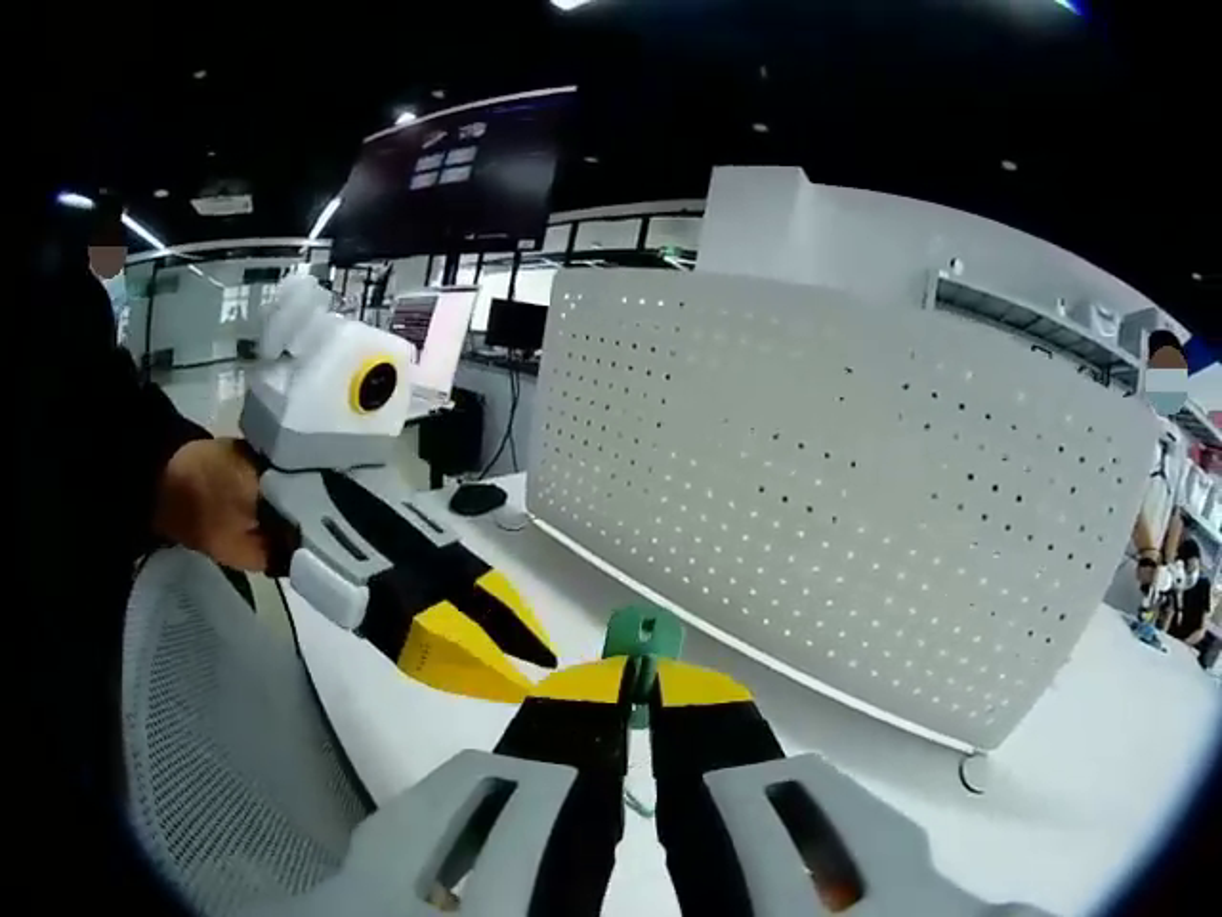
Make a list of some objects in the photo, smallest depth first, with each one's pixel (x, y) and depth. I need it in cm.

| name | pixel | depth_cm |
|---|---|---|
| white perforated board | [921, 514] | 27.2 |
| large black display screen | [478, 178] | 56.5 |
| black computer mouse | [470, 499] | 59.8 |
| laptop | [438, 319] | 75.3 |
| black computer monitor | [518, 325] | 270.7 |

